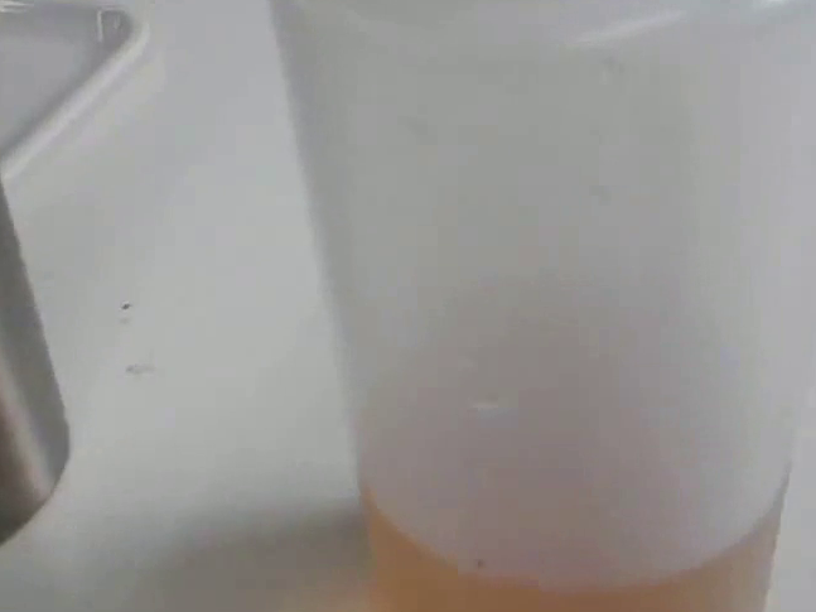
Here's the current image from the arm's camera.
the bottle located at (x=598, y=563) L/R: right
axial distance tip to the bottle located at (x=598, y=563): 34 millimeters
